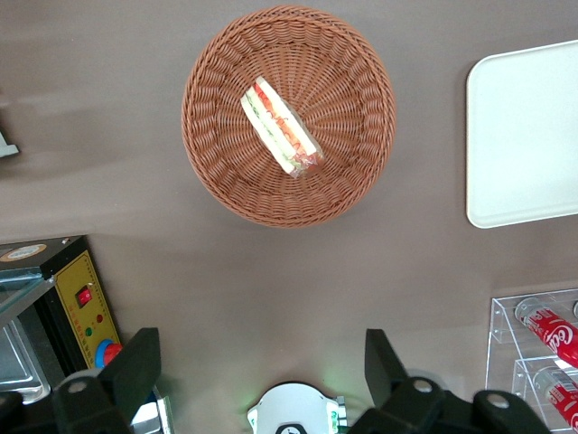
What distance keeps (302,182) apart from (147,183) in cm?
24.8

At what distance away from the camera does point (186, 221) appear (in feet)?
1.92

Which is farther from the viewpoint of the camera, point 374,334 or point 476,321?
point 476,321

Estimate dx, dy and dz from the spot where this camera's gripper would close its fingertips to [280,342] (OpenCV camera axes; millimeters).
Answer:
(-9, 178, 507)

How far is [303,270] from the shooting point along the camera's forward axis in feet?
2.02

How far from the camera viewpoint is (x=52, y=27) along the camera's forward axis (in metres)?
0.48

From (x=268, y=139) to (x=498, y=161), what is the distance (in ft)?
1.22

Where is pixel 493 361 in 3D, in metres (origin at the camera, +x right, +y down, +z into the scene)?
(0.400, 0.276, 0.688)

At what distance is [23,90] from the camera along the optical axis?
51.2cm

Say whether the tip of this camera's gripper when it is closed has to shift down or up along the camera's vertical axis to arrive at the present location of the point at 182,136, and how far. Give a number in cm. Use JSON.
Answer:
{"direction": "up", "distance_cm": 17.1}

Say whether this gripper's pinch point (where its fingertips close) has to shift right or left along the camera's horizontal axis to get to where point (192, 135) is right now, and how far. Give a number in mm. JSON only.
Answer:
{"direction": "left", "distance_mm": 125}

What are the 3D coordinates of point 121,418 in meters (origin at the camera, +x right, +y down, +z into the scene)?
(-0.042, 0.048, 0.086)

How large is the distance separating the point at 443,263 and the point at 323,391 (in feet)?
1.17

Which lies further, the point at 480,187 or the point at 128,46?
the point at 480,187

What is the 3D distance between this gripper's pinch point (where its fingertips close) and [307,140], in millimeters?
301

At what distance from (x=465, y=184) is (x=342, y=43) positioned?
29.7 cm

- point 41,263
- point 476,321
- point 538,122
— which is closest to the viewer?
point 41,263

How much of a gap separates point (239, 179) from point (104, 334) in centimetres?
36.1

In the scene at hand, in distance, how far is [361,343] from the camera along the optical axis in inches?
26.48

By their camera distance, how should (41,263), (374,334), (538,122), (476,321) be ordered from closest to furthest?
(374,334) → (41,263) → (538,122) → (476,321)

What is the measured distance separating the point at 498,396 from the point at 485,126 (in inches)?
21.04

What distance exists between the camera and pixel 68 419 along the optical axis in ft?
0.29

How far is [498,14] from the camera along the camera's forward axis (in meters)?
0.48

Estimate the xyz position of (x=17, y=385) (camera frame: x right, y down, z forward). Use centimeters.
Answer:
(-42.2, 25.2, 53.9)

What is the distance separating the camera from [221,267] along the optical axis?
0.61m

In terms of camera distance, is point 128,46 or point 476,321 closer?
point 128,46

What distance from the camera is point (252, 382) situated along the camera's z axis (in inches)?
27.74
